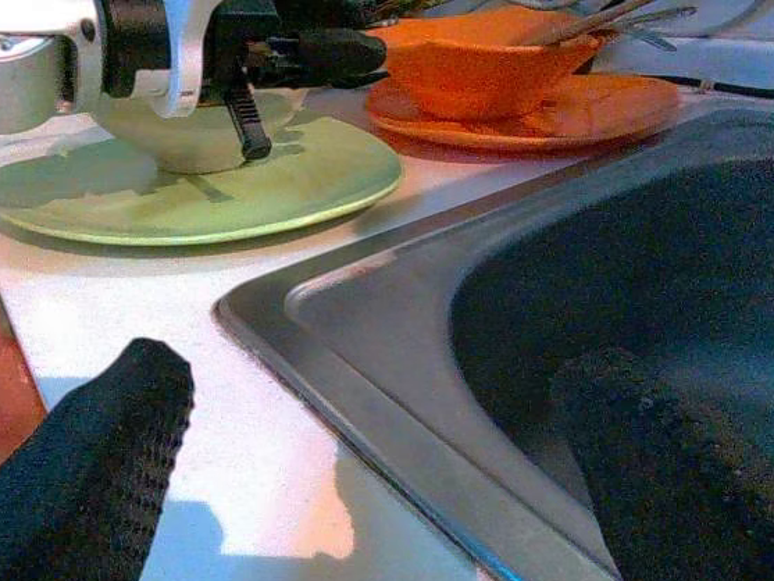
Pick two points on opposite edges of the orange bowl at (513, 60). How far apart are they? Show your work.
Physical span ≈ 13.4 cm
Opposite edges: (390, 76), (596, 51)
Span in pixels = sqrt((596 - 390)^2 + (76 - 51)^2) = 208 px
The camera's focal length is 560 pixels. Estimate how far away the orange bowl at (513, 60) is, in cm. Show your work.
Distance from the camera = focal length * physical span / span in pixels = 560 * 13.4 / 208 = 36.1 cm
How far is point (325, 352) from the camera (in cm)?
19.4
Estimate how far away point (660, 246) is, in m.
0.343
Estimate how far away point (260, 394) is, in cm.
18.0
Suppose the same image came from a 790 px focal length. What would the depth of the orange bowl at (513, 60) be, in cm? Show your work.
Distance from the camera = focal length * physical span / span in pixels = 790 * 13.4 / 208 = 50.9 cm
